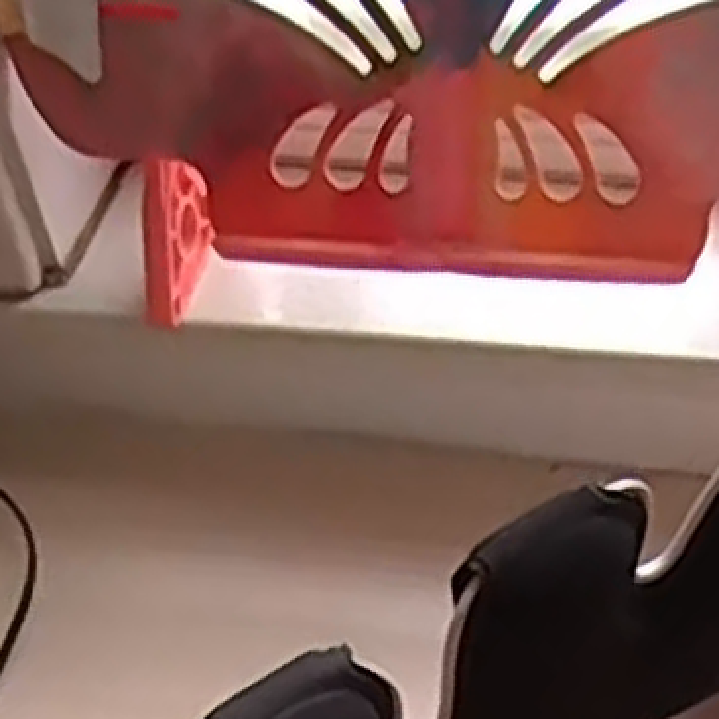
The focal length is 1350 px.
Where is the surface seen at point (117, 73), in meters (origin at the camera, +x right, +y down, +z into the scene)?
(-0.119, -0.141, 0.699)

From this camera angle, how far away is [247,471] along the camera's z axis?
0.789 metres

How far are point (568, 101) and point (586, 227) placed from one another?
2.44 inches

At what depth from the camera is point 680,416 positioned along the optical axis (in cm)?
73.2

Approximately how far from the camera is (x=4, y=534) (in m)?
0.782

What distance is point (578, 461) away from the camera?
31.65 inches

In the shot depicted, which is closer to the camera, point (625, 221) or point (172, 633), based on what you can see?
point (625, 221)

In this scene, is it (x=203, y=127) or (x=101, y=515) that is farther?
(x=101, y=515)

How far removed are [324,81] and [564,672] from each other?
404 millimetres

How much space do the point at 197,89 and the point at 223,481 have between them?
0.739 feet

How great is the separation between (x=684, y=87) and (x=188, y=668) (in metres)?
0.395

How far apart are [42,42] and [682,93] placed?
1.030 feet

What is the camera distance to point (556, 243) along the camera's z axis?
0.682 m

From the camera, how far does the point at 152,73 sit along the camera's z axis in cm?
69.4

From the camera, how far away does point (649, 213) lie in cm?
66.7

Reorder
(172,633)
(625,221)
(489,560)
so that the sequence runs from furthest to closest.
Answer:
(172,633) > (625,221) > (489,560)

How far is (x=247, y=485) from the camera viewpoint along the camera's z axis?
784 mm

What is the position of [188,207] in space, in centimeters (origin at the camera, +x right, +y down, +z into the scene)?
(-9.2, -8.2, 75.5)

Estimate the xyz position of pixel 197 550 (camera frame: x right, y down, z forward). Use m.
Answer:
(-0.091, 0.108, 0.766)

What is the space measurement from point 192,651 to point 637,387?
280mm

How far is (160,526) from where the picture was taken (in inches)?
30.56

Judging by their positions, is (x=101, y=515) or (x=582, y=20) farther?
(x=101, y=515)

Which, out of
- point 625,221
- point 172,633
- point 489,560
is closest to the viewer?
point 489,560
